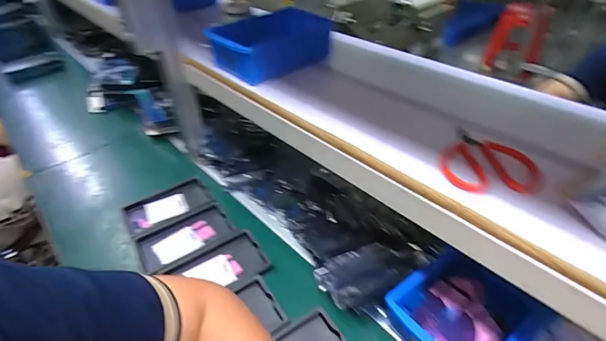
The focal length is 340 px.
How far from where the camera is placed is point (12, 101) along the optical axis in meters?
1.263

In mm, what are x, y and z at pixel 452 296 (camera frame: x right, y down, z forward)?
(205, 173, 473)

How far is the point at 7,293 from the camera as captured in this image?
0.686 ft

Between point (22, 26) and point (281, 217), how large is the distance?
1.358m

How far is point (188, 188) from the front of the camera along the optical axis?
2.248 feet

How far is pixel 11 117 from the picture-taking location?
51.10 inches

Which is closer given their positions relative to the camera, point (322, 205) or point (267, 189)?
point (322, 205)

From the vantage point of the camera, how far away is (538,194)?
339 millimetres

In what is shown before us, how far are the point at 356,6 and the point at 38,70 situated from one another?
113.5cm

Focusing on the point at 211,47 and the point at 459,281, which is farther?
the point at 211,47

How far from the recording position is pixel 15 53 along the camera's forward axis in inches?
48.52

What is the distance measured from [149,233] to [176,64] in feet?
1.071

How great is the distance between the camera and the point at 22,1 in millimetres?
1360

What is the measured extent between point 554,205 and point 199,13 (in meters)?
0.812

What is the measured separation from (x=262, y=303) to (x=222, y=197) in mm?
239

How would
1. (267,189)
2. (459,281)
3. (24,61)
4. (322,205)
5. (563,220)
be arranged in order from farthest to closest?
(24,61) > (267,189) > (322,205) > (459,281) > (563,220)

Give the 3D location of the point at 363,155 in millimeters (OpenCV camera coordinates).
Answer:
(72, -18, 406)

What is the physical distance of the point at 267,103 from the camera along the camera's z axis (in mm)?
510

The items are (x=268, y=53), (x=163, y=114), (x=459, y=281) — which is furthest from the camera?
(x=163, y=114)

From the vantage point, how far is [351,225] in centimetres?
57.6

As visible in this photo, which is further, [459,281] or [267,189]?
[267,189]

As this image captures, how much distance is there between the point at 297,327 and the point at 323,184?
251mm

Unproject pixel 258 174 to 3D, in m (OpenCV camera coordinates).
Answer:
(-0.091, 0.007, 0.706)
